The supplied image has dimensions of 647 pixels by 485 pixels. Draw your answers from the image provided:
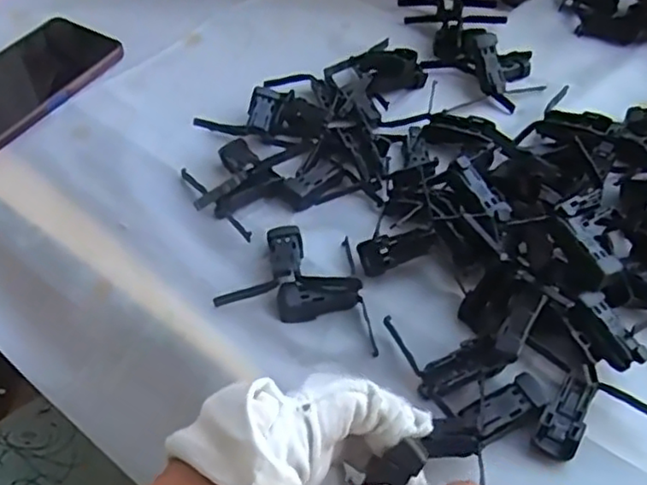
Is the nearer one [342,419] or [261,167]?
[342,419]

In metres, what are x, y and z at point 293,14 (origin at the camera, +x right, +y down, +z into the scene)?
(-0.026, -0.198, 0.574)

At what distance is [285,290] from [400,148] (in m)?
0.14

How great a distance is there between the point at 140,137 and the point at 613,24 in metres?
0.40

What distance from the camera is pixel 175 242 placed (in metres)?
0.40

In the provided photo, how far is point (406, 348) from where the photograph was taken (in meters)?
0.35

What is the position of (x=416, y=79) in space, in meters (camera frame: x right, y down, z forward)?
(0.071, -0.124, 0.504)

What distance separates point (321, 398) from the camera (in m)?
0.24

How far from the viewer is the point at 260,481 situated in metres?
0.21

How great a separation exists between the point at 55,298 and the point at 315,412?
0.727 feet

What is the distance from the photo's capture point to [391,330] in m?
0.36

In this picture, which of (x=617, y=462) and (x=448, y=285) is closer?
(x=617, y=462)

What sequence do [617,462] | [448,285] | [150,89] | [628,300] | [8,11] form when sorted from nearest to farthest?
1. [617,462]
2. [628,300]
3. [448,285]
4. [150,89]
5. [8,11]

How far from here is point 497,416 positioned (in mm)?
328

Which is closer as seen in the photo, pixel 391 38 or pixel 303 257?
pixel 303 257

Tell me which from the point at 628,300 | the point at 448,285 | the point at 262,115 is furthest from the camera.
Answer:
the point at 262,115

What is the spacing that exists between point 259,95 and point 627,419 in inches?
12.23

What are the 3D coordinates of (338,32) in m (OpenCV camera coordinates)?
(0.012, -0.176, 0.553)

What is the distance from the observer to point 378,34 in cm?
54.9

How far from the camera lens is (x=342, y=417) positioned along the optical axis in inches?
9.39

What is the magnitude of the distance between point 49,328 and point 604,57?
46.2 cm

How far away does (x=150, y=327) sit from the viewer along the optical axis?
37.3 centimetres

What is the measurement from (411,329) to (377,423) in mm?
122
